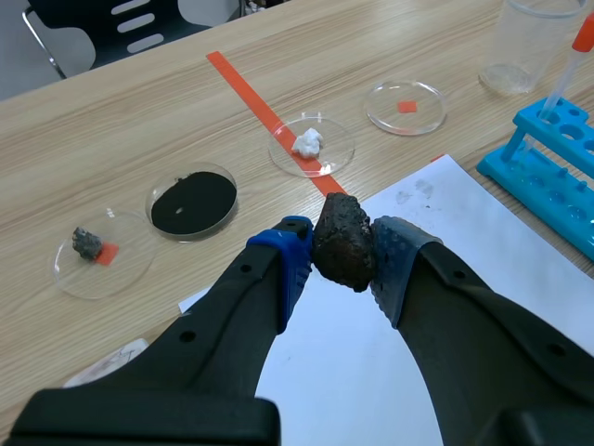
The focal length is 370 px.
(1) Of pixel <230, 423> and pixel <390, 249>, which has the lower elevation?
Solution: pixel <390, 249>
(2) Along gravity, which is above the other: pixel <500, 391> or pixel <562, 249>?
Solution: pixel <500, 391>
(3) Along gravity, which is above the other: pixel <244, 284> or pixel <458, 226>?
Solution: pixel <244, 284>
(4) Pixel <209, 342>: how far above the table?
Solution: 20.5 cm
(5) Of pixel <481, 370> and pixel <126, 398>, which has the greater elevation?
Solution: pixel <126, 398>
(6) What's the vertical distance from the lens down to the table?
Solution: 27.9 cm
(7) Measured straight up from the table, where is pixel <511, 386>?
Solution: 19.9 cm
